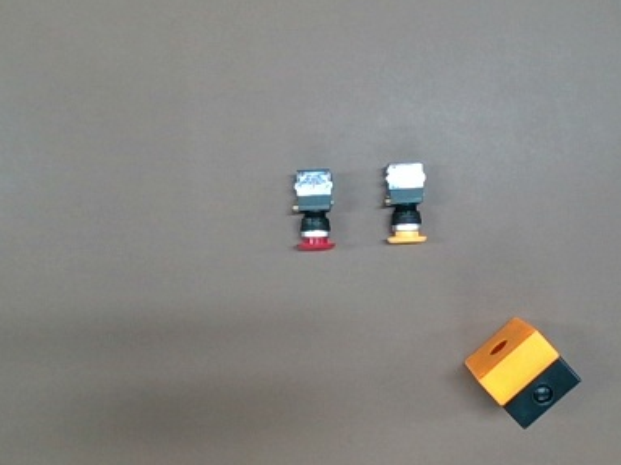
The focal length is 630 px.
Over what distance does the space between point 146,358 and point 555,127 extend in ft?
1.58

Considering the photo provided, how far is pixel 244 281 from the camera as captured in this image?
651 millimetres

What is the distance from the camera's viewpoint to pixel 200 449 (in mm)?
662

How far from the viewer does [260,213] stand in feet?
2.12

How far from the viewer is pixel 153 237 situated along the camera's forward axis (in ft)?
2.14

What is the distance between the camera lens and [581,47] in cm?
62.2

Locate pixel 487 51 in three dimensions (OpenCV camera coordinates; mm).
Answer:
(175, -179, 627)

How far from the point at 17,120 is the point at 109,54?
118 mm

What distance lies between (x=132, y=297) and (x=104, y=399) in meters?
0.12

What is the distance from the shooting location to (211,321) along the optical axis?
0.66 meters

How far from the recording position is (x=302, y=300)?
64.9 cm

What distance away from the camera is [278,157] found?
64.3cm

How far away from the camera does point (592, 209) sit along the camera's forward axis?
24.75 inches

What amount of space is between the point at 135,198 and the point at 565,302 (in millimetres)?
454

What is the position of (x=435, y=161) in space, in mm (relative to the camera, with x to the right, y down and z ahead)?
(126, -71, 635)

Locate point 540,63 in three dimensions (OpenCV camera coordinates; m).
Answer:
(0.228, -0.166, 0.624)

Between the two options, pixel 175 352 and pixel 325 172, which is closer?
pixel 325 172

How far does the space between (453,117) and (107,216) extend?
0.37 m

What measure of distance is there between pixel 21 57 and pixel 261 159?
10.40 inches
